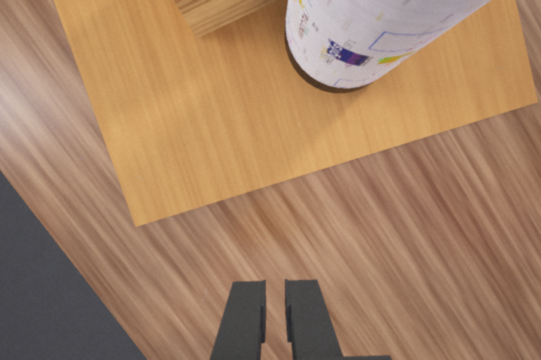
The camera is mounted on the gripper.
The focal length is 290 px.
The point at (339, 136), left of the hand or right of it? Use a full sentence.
The point at (339, 136) lies to the gripper's right.

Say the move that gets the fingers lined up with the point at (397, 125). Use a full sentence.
To face the point at (397, 125) head-on, the hand should translate 7.7 cm to the right and 8.3 cm up.

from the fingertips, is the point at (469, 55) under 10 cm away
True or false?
False

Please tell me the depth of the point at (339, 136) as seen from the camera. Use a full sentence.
From the viewpoint of this photo, the point at (339, 136) is 18.3 cm away.

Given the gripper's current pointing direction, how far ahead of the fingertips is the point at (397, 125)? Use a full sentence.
Only counting the approach direction, the point at (397, 125) is forward of the fingertip plane by 5.5 cm.

